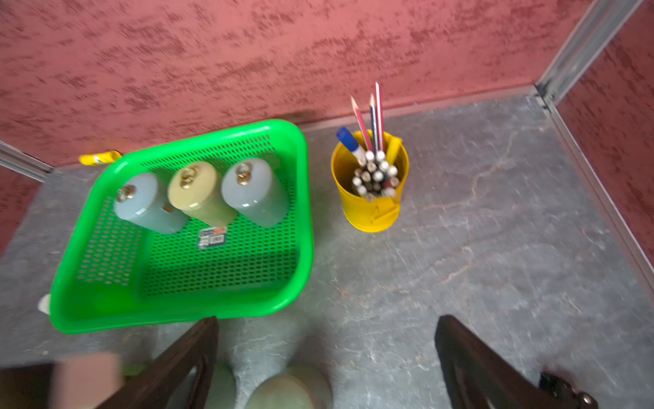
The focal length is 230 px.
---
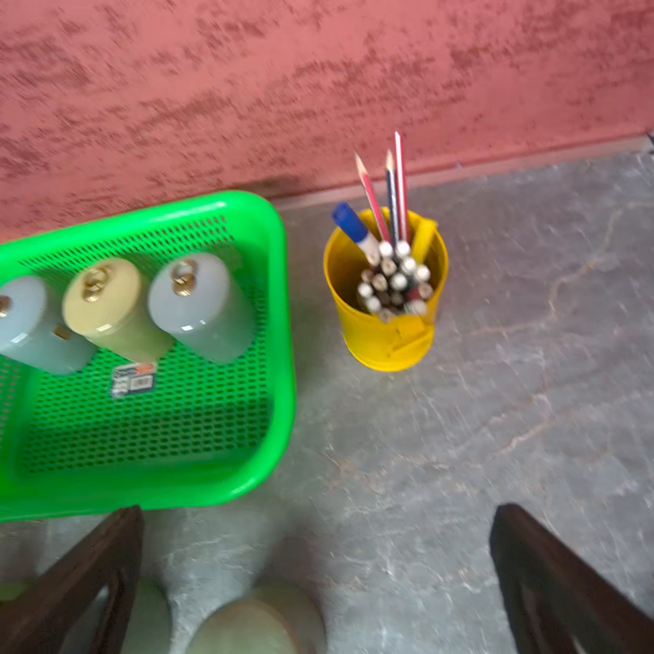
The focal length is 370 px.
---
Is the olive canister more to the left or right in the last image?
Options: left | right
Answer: left
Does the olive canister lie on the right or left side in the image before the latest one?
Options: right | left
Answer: left
